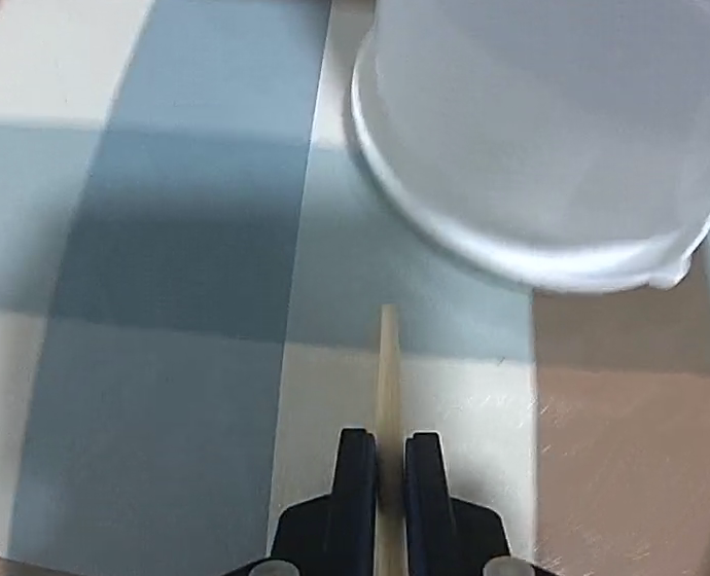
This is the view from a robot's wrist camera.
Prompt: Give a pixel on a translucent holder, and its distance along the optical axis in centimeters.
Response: column 602, row 7, 8.1 cm

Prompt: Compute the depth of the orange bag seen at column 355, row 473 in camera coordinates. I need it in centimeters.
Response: Orange bag not visible.

